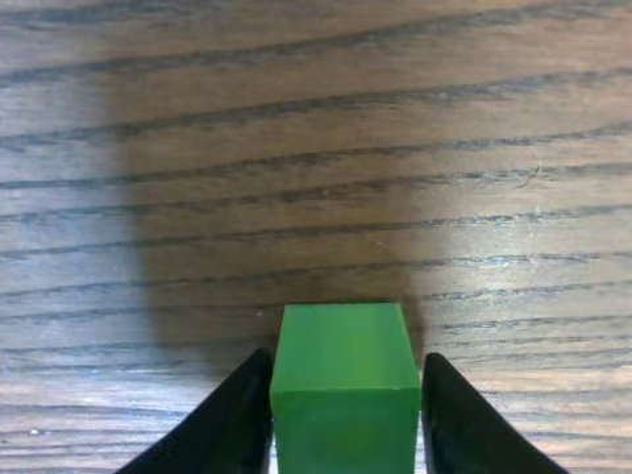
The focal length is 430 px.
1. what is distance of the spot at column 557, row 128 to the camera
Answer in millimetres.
84mm, roughly.
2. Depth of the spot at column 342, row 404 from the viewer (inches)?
Approximately 2.9in.
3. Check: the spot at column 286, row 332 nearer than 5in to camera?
yes
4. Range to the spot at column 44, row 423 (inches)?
It's roughly 4.6in from the lens.
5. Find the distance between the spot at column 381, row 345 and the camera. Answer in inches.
Maybe 3.3in.
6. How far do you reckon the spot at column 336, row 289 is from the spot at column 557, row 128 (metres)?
Straight line: 0.058m.
